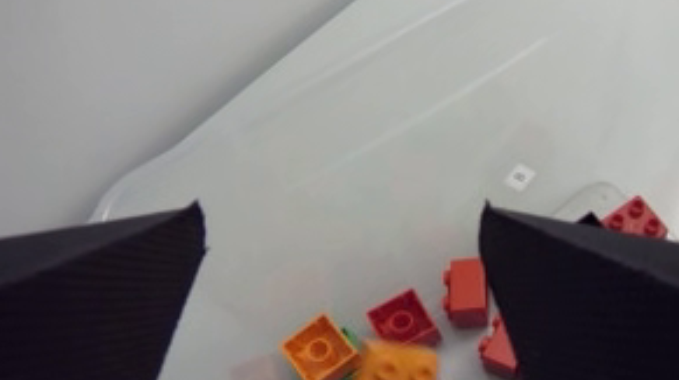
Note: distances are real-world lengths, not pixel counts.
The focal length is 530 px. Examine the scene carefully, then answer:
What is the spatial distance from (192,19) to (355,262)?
29.3 centimetres

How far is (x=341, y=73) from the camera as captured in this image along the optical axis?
204mm

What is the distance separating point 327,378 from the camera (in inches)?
10.72

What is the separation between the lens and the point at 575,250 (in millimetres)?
72

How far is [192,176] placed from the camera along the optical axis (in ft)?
0.673

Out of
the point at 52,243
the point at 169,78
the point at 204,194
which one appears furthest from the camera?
the point at 169,78

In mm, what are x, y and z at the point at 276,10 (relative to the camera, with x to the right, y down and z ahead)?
(-62, -173, 490)

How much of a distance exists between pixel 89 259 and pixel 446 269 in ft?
0.816

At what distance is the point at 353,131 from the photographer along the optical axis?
216 mm

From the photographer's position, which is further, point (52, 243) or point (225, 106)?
point (225, 106)

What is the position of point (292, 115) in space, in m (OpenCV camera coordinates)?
(-0.018, -0.029, 0.206)

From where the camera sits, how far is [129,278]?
0.077 metres

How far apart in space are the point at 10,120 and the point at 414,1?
39.1cm

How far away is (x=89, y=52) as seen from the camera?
1.297 feet

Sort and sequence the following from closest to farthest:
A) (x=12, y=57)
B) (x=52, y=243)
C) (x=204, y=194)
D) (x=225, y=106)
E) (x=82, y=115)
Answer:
(x=52, y=243), (x=204, y=194), (x=12, y=57), (x=82, y=115), (x=225, y=106)

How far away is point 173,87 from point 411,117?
31.1 centimetres

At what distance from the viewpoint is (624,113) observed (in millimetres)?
265

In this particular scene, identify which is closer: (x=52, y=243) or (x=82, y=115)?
(x=52, y=243)

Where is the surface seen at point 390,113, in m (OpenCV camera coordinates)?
(0.021, -0.032, 0.217)

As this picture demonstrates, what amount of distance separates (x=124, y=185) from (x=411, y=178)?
124 mm

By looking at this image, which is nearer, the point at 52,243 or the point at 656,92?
the point at 52,243

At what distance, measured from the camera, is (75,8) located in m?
0.368

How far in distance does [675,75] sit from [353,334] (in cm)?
22.3
